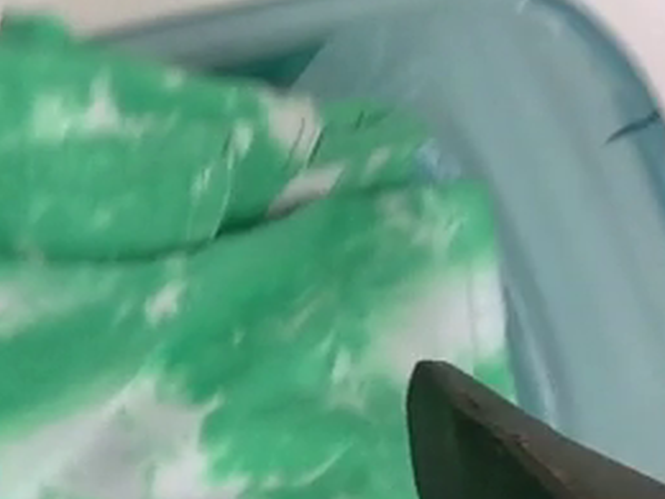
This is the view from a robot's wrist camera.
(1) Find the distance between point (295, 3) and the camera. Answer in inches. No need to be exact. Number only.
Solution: 13
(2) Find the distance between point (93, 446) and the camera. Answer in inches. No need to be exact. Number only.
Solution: 11
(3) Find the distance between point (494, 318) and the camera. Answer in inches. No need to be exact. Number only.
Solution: 15
